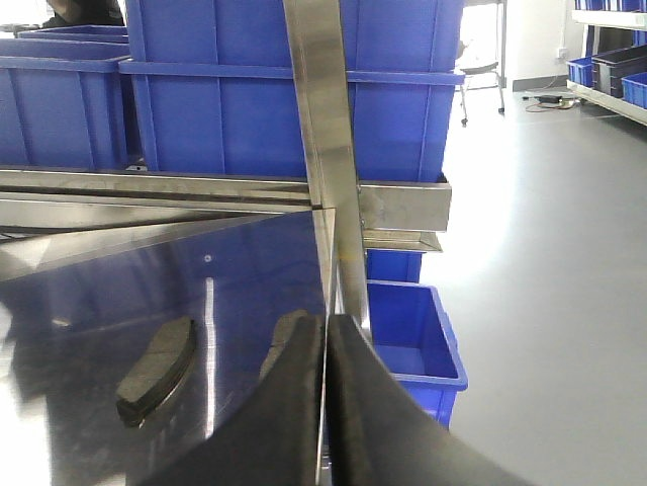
Work out how far point 16,273 is from point 223,193. (Unit: m) Just the number.
0.271
How far does the camera sit from point 16,273 (m)? Just the number.
0.586
From the camera's point of view, which is nearer: point 564,267 or point 377,139?
point 377,139
Could you figure out which of point 332,403 and point 287,133 is farther away?
point 287,133
